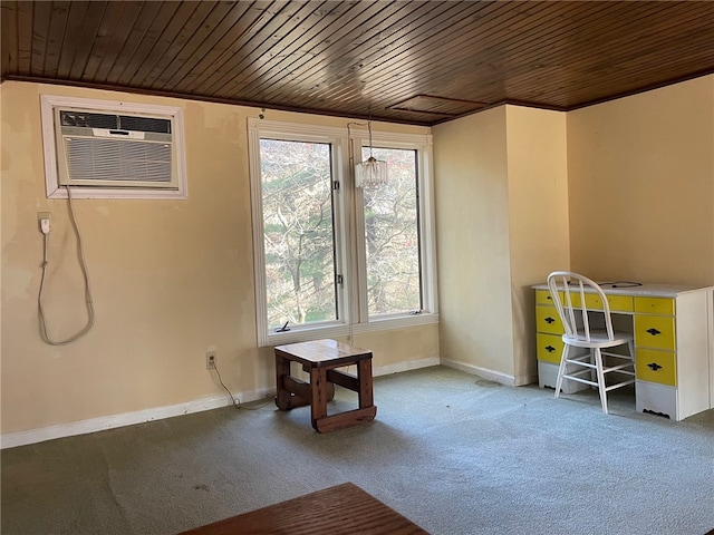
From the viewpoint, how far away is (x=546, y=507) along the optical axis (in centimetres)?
231

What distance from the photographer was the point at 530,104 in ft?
13.9

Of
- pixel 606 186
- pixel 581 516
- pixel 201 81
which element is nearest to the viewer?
pixel 581 516

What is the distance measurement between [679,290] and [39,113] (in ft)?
13.5

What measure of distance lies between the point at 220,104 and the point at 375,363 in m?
2.39

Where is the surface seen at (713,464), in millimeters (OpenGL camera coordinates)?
(1739, -961, -2650)

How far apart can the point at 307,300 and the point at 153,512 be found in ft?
7.14

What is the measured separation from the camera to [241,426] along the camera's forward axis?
11.4 feet

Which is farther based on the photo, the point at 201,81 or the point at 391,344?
the point at 391,344

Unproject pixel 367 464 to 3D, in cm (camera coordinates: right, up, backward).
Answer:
(5, -102, -282)

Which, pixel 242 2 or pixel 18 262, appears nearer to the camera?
pixel 242 2

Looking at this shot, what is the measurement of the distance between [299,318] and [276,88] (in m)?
1.74

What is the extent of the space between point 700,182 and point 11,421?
4.61 meters

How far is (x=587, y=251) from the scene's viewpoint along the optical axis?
440 cm

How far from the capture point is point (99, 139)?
135 inches

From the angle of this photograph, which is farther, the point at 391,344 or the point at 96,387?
the point at 391,344

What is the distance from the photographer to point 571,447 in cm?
295

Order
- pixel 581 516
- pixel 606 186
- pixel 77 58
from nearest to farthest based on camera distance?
pixel 581 516, pixel 77 58, pixel 606 186

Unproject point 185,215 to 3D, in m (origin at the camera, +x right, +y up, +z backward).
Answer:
(-1.18, 0.36, -3.75)

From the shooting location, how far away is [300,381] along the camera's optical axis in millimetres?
3607

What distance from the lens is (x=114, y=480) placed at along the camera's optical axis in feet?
8.96

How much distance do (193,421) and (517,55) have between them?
304 cm

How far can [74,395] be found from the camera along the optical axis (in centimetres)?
341
